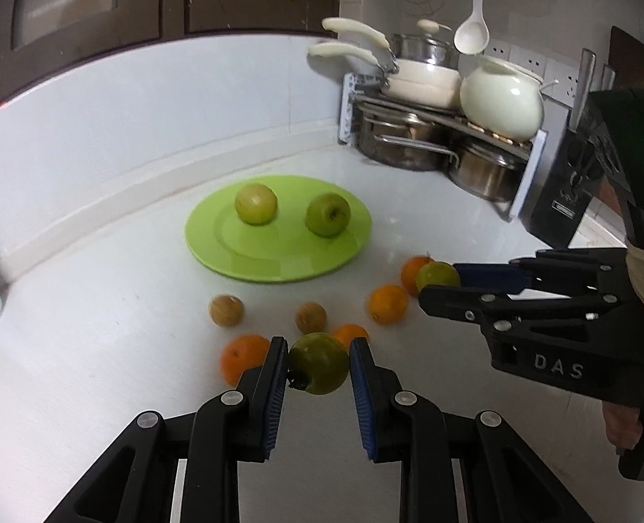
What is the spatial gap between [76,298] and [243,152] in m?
0.361

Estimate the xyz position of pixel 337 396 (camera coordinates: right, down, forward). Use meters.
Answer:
(0.011, 0.100, 0.193)

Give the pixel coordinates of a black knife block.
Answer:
(562, 199)

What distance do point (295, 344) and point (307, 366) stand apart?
13 mm

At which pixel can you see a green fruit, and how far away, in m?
[319,364], 0.113 m

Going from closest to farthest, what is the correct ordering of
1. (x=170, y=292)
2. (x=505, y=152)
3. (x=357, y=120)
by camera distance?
1. (x=170, y=292)
2. (x=505, y=152)
3. (x=357, y=120)

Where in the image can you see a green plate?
(238, 255)

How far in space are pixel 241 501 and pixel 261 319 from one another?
0.153m

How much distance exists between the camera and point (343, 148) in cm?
60.0

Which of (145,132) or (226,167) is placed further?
(226,167)

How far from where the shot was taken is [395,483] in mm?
142

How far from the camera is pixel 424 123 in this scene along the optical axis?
452 mm

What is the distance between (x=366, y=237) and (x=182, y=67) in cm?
37.1

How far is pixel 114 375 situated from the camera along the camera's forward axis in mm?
181

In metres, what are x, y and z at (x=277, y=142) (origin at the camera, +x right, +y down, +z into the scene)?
(-0.084, -0.229, 0.507)

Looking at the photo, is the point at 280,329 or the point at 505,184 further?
the point at 505,184

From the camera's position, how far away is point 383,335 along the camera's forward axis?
0.776ft

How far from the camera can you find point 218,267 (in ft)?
0.861

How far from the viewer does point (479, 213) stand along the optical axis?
1.396ft

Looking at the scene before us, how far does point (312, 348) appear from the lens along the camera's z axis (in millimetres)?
117
